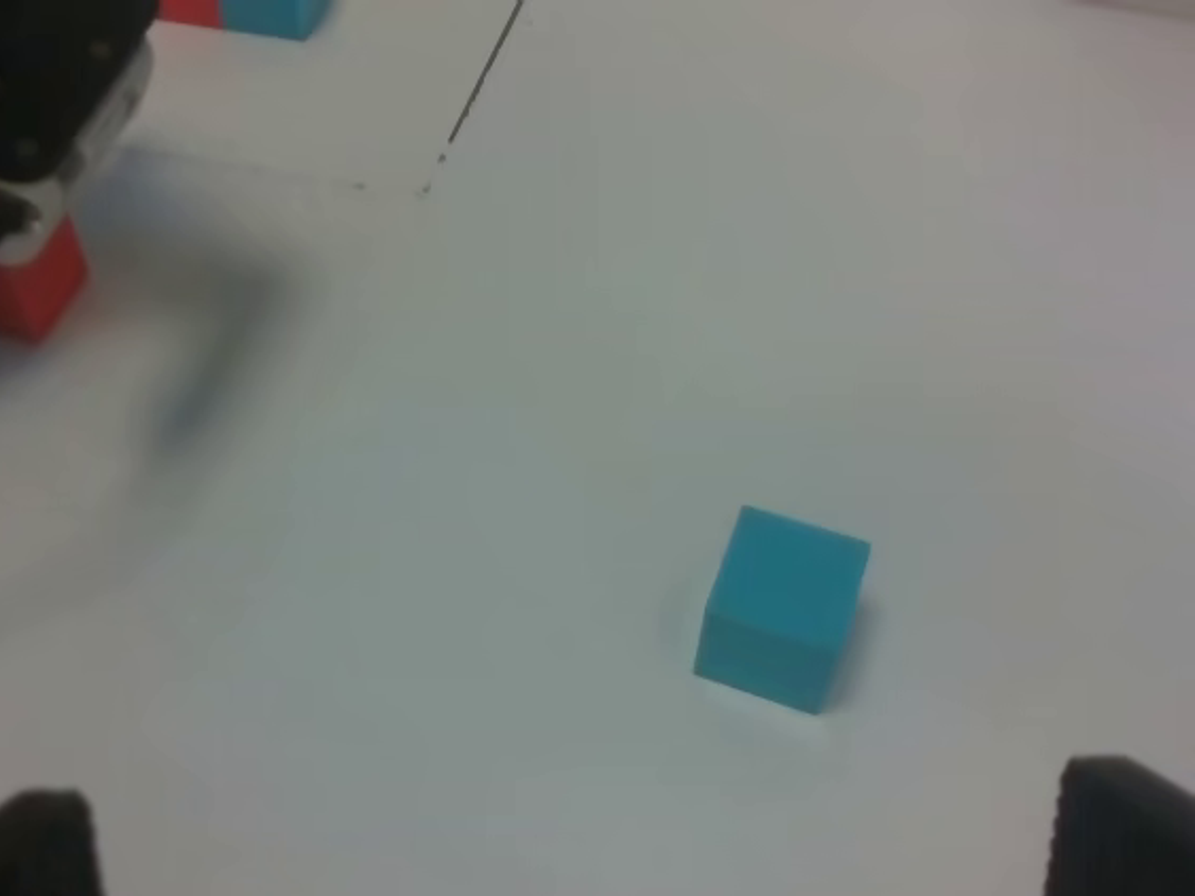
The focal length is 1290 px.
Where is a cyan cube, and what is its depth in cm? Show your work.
Location: (786, 589)
Edges: (755, 693), (807, 525)
Apparent size = sqrt((807 - 755)**2 + (693 - 525)**2) = 176 px
Real size ~ 5.7 cm
Distance from the camera = focal length * real size / apparent size = 1290 * 5.7 / 176 = 41.8 cm
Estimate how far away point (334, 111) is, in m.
0.64
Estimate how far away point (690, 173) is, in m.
0.61
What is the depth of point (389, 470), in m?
0.49
